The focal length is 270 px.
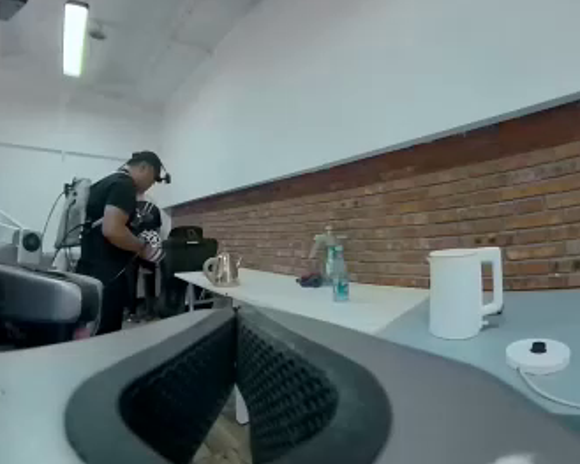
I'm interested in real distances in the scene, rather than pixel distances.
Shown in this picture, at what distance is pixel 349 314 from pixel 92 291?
917mm

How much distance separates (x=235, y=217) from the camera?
2.354 metres

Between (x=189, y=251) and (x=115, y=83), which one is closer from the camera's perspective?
(x=189, y=251)

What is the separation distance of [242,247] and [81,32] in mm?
2424

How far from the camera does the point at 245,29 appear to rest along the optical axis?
1930 millimetres

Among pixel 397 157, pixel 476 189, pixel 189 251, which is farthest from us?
pixel 189 251

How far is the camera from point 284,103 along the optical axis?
5.372 feet

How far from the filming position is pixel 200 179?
2579 millimetres

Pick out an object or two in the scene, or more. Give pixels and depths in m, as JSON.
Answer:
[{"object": "kettle", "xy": [461, 290], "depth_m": 0.676}]

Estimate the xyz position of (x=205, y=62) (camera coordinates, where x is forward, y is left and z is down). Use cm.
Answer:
(252.5, 92.5, -191.9)

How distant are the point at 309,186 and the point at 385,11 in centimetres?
110.5

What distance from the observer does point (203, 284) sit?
1.476 metres

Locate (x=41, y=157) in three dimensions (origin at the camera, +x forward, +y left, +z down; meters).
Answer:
(2.412, 3.152, -0.821)

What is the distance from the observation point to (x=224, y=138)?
7.271ft

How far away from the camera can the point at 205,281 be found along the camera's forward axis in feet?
5.158

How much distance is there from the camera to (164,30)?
2.039 m

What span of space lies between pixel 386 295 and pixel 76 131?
12.938 feet

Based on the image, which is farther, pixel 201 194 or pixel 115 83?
pixel 115 83
